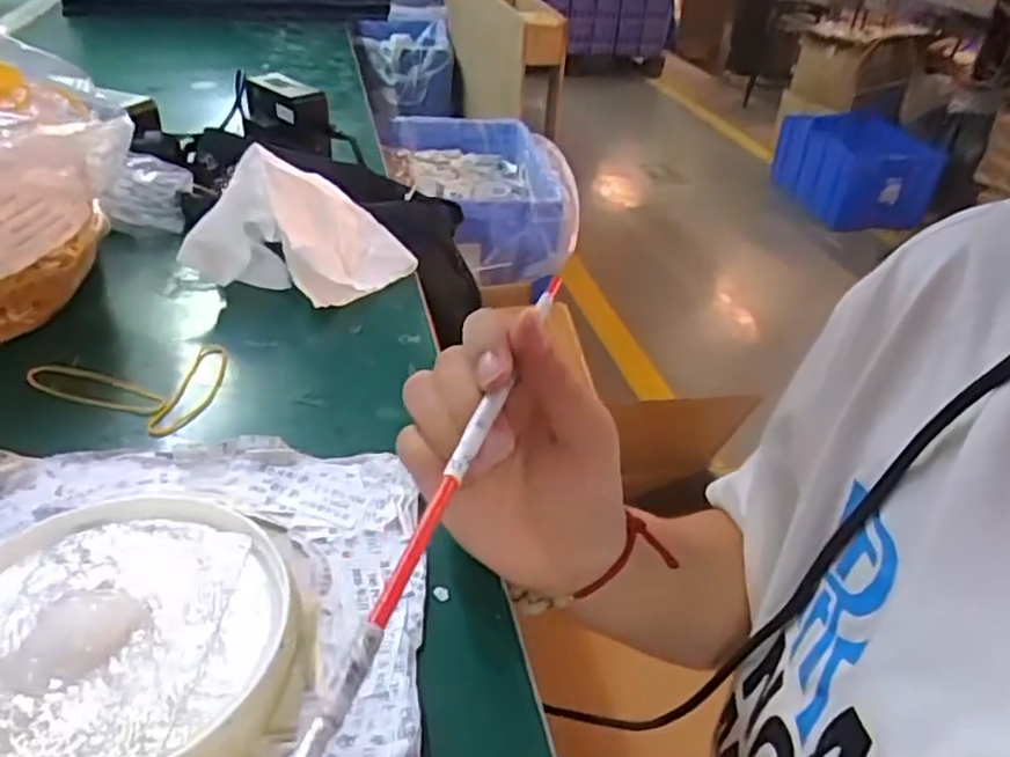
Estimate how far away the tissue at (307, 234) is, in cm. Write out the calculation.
Opposite edges: (236, 166), (414, 272)
Actual size ≈ 13.0 cm
Size in pixels = √((414 - 236)² + (272 - 166)²) = 207 px
Focal length ≈ 760 px
Depth = focal length × actual size / size in pixels = 760 × 13.0 / 207 = 47.7 cm
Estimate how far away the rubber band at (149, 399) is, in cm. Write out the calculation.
Opposite edges: (28, 384), (228, 360)
Actual size ≈ 10.7 cm
Size in pixels = √((228 - 28)² + (384 - 360)²) = 201 px
Depth = focal length × actual size / size in pixels = 760 × 10.7 / 201 = 40.5 cm
